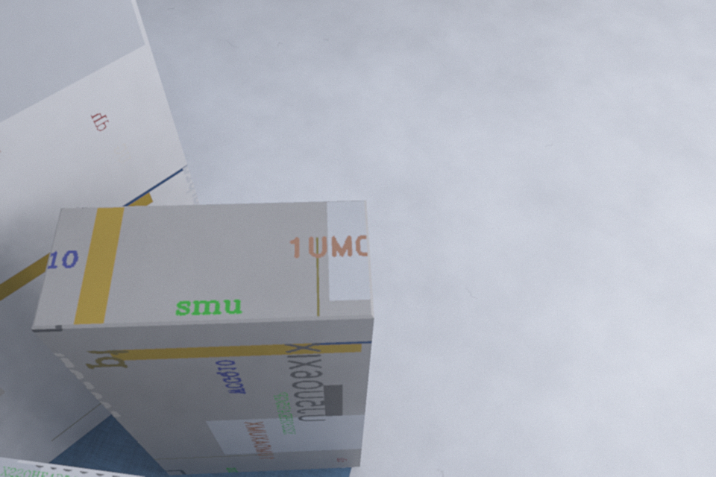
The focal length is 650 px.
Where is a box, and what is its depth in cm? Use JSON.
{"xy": [218, 329], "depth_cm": 18.8}
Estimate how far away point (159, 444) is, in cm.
28.3
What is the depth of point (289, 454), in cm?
30.7
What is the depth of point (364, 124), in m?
0.463
